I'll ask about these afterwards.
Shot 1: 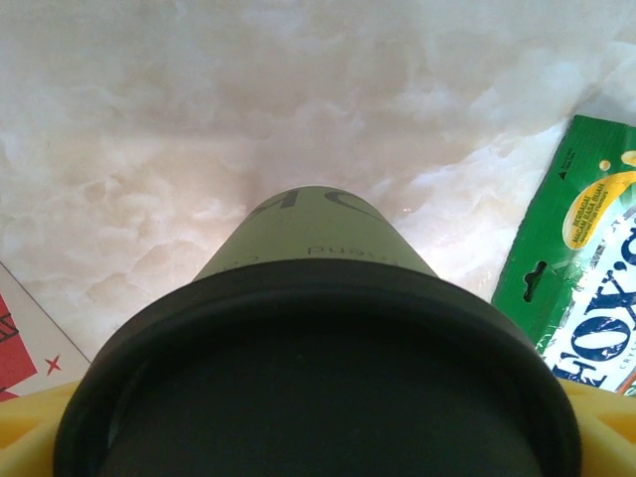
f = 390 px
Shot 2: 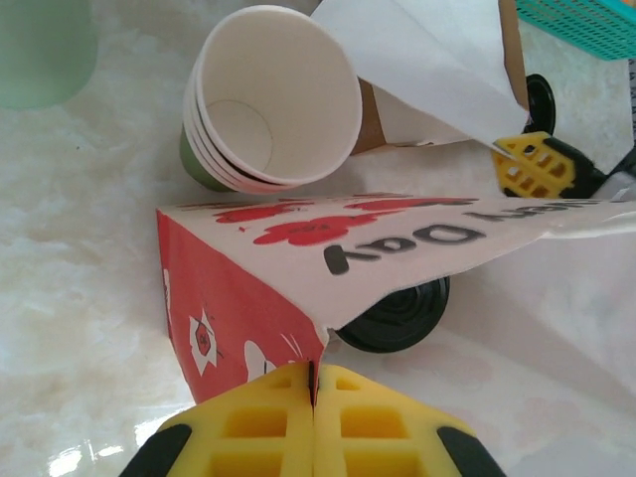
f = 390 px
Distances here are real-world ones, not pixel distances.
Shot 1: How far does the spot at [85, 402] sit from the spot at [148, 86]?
Around 4.6 inches, point to point.
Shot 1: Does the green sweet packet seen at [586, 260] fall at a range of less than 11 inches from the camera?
yes
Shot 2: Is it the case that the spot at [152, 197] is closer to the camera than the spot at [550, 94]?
yes
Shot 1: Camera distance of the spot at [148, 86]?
The camera is 5.6 inches from the spot at [148, 86].
